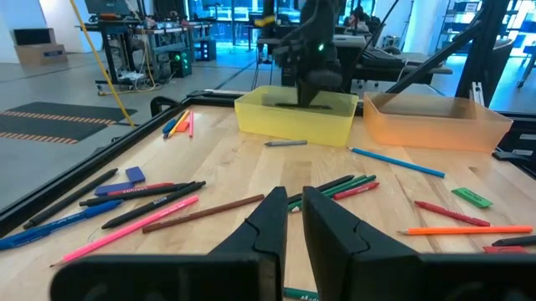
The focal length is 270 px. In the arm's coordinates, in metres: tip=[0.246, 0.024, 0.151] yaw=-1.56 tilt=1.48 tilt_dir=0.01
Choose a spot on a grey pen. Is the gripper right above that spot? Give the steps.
Grey pen: pixel (291, 142)
Spot straight below the gripper: below the image
Gap right in the image ≈ 0.035 m
Gap up in the image ≈ 0.420 m
Image right, in the arm's axes = (cos(yaw), sin(yaw)) = (cos(-1.56), sin(-1.56)) = (0.011, -1.000)
Image up, in the arm's axes = (-sin(yaw), cos(yaw)) = (1.000, 0.011)
Move = gap right × image right + gap up × image up = 0.035 × (0.011, -1.000) + 0.420 × (1.000, 0.011) = (0.420, -0.030) m
Goal = tip + move = (0.246, 0.024) + (0.420, -0.030) = (0.666, -0.006) m
Length of the move = √(0.420² + (-0.030)²) = 0.421 m
Lined up (within 0.02 m)? 0.421 ≥ 0.02, so no
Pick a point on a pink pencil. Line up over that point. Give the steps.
Pink pencil: pixel (131, 228)
Spot straight below the gripper: below the image
Gap right in the image ≈ -0.173 m
Gap up in the image ≈ 0.163 m
Image right, in the arm's axes = (cos(yaw), sin(yaw)) = (cos(-1.56), sin(-1.56)) = (0.011, -1.000)
Image up, in the arm's axes = (-sin(yaw), cos(yaw)) = (1.000, 0.011)
Move = gap right × image right + gap up × image up = -0.173 × (0.011, -1.000) + 0.163 × (1.000, 0.011) = (0.161, 0.175) m
Goal = tip + move = (0.246, 0.024) + (0.161, 0.175) = (0.407, 0.199) m
Length of the move = √(0.161² + 0.175²) = 0.238 m
Lined up already (within 0.02 m)? 0.238 ≥ 0.02, so no
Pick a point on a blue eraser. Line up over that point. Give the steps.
Blue eraser: pixel (135, 174)
Spot straight below the gripper: below the image
Gap right in the image ≈ -0.220 m
Gap up in the image ≈ 0.281 m
Image right, in the arm's axes = (cos(yaw), sin(yaw)) = (cos(-1.56), sin(-1.56)) = (0.011, -1.000)
Image up, in the arm's axes = (-sin(yaw), cos(yaw)) = (1.000, 0.011)
Move = gap right × image right + gap up × image up = -0.220 × (0.011, -1.000) + 0.281 × (1.000, 0.011) = (0.279, 0.223) m
Goal = tip + move = (0.246, 0.024) + (0.279, 0.223) = (0.525, 0.247) m
Length of the move = √(0.279² + 0.223²) = 0.357 m
Lined up already (within 0.02 m)? 0.357 ≥ 0.02, so no
